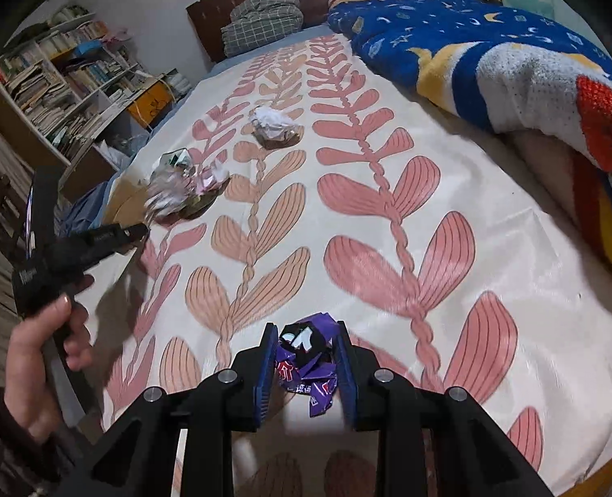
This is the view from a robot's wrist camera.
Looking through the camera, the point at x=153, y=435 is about 43 millimeters away.
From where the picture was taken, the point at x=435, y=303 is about 127 millimeters away.
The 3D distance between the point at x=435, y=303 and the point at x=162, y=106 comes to 1760 millimeters.
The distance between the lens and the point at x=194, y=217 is 268 millimeters.
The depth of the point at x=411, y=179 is 184 millimeters.
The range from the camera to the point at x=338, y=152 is 247 millimeters.
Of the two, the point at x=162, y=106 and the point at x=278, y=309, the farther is the point at x=162, y=106.
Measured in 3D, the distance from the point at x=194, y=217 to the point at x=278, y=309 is 178 millimeters.
